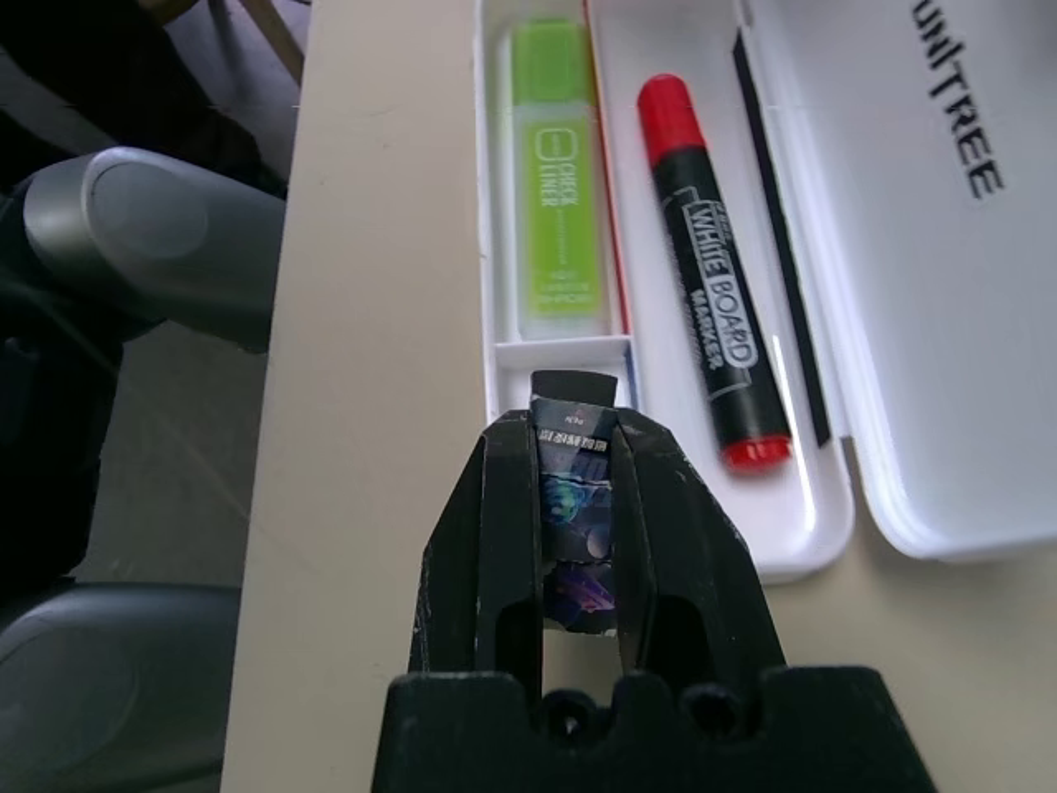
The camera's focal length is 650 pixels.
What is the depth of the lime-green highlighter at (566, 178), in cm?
19.6
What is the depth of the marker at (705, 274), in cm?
17.0
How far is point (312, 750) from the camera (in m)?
0.15
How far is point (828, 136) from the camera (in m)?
0.18
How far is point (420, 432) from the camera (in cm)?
18.0
